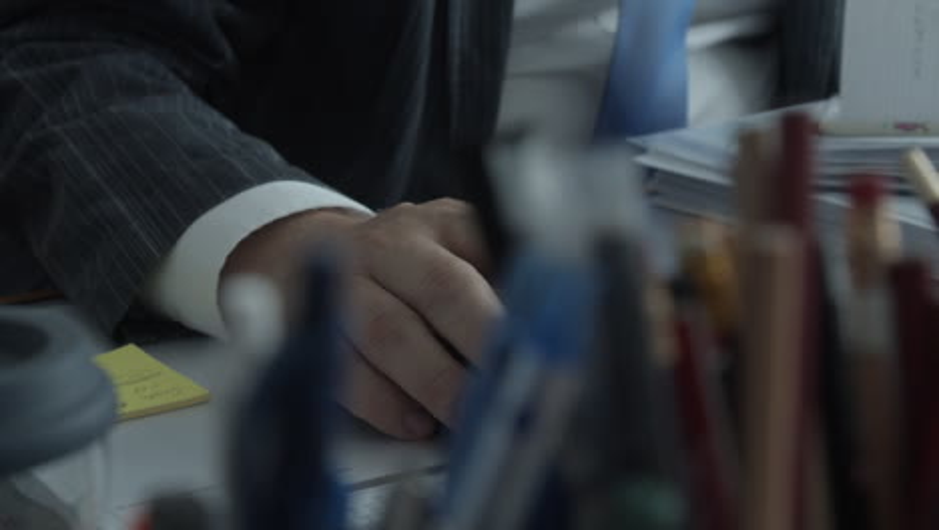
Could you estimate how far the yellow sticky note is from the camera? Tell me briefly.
Seen from the camera, the yellow sticky note lies at a depth of 100.6 cm.
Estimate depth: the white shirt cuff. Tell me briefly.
Looking through the camera, the white shirt cuff is about 108.3 cm away.
